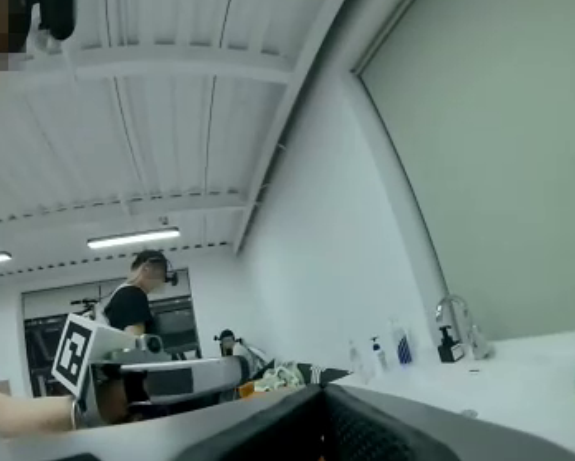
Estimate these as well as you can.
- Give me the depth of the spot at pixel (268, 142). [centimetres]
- 230.8 centimetres
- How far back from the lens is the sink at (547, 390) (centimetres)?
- 29.4 centimetres
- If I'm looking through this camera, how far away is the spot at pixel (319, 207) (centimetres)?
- 180.8 centimetres
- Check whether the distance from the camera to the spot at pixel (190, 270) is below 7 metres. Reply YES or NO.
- YES
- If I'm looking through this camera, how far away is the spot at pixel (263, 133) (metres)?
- 2.466 metres
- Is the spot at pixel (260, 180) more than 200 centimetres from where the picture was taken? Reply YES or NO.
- YES
